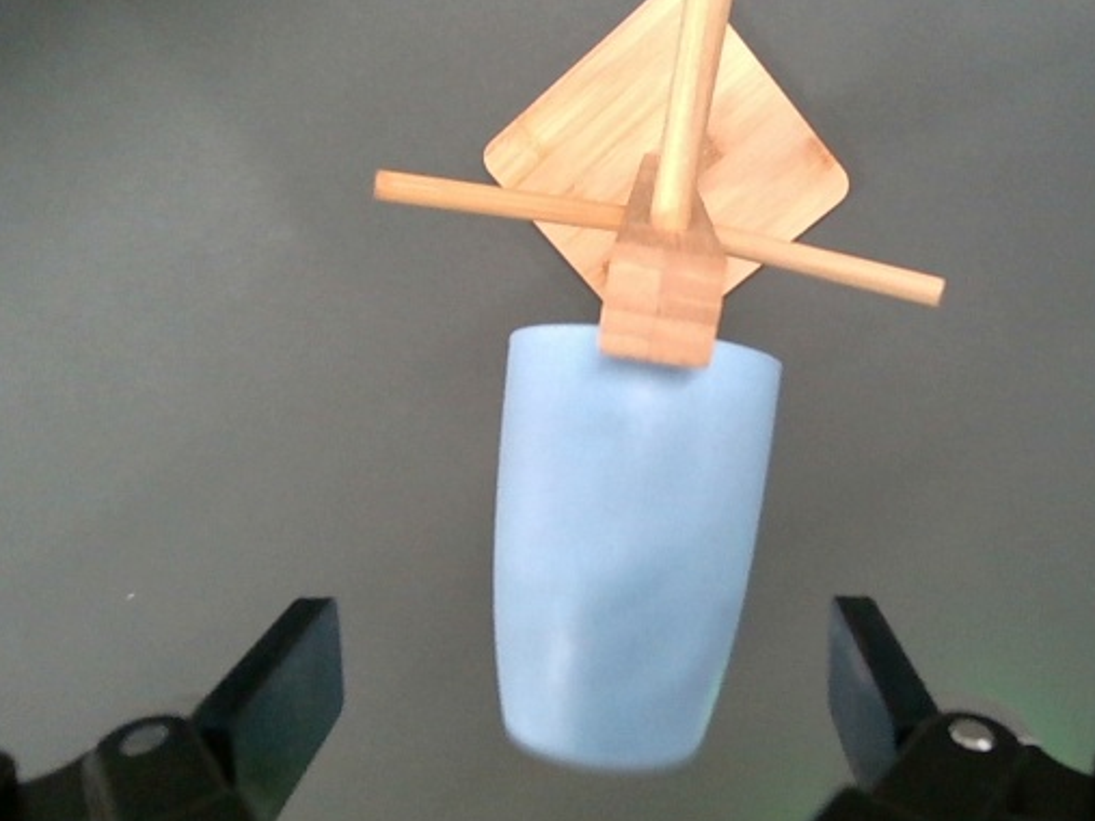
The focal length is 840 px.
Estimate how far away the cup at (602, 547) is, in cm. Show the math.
True size: about 6.8 cm
Edges: (495, 534), (748, 566)
Apparent size = sqrt((748 - 495)^2 + (566 - 534)^2) = 255 px
Distance from the camera = focal length * true size / apparent size = 840 * 6.8 / 255 = 22.4 cm
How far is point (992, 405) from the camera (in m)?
0.535
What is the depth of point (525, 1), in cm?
48.4
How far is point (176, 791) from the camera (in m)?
0.093
